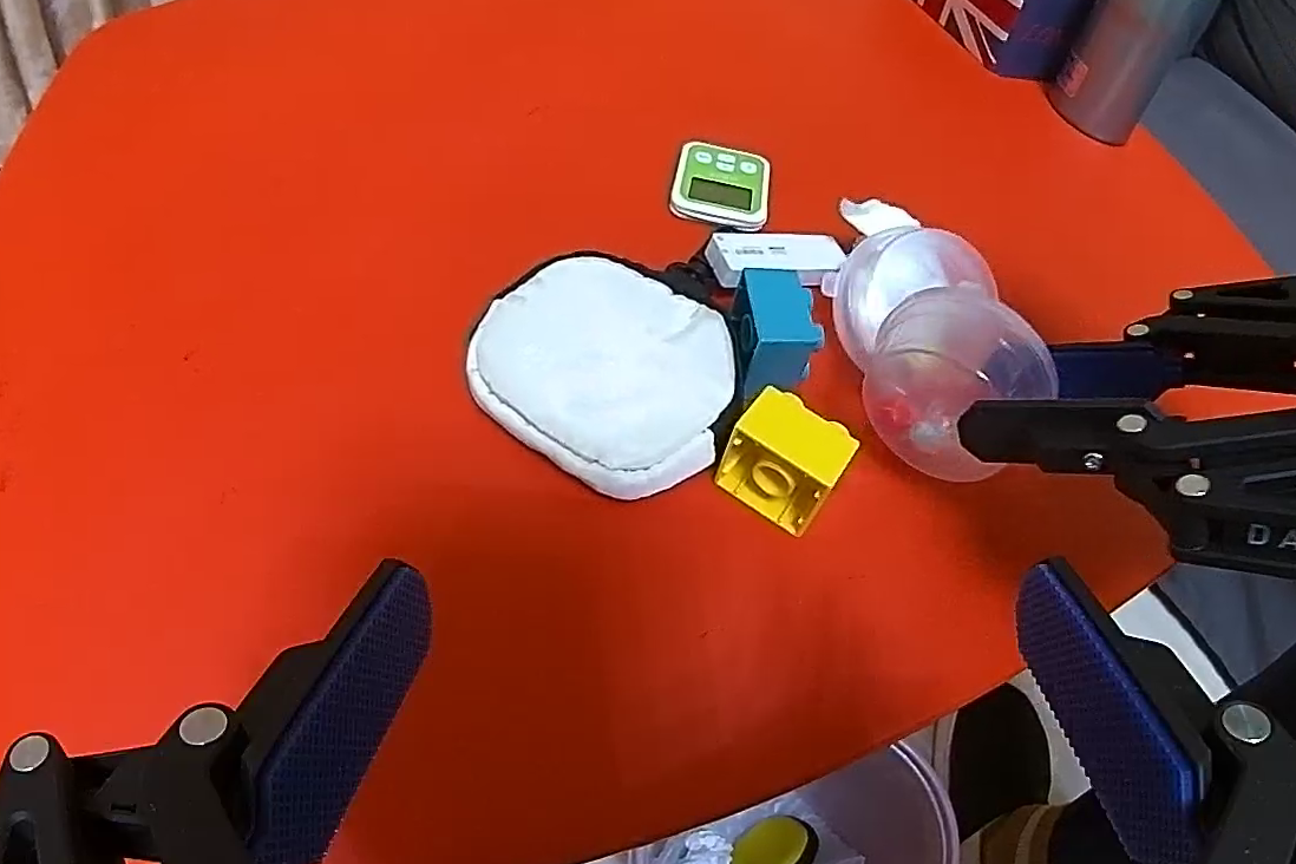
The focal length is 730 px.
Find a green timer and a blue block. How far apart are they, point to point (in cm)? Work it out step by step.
Green timer: pixel (719, 187), depth ~ 29.7 cm
Blue block: pixel (778, 335), depth ~ 22.1 cm
Difference in the image plane ~ 6.9 cm
Depth difference = 29.7 - 22.1 = 7.6 cm
Total distance = sqrt(difference in the image plane**2 + depth difference**2) = sqrt(6.9**2 + 7.6**2) = 10.3 cm
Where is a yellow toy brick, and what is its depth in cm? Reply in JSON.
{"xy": [785, 458], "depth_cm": 19.4}
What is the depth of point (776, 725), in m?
0.18
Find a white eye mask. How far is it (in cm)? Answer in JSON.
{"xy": [601, 367], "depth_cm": 21.9}
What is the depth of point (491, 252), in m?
0.26
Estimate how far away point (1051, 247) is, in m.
0.34
